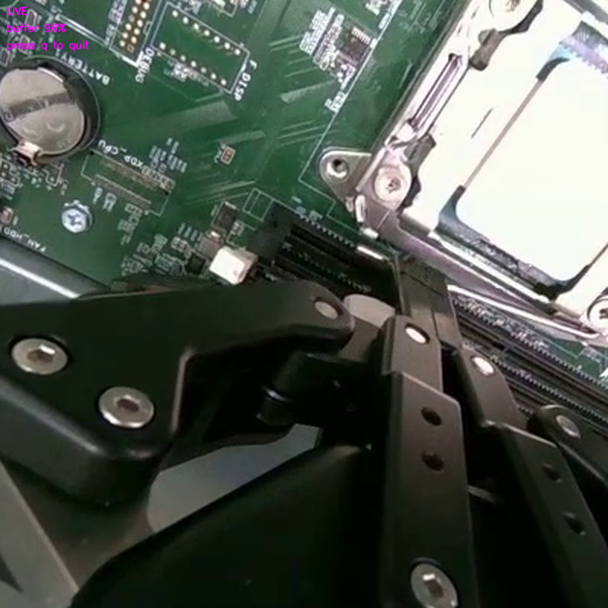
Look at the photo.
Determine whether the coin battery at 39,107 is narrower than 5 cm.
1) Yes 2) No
1)

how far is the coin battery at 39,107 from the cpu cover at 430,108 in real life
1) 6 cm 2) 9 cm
2)

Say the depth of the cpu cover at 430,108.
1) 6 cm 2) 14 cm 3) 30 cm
2)

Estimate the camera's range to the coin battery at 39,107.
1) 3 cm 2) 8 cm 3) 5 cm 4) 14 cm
4)

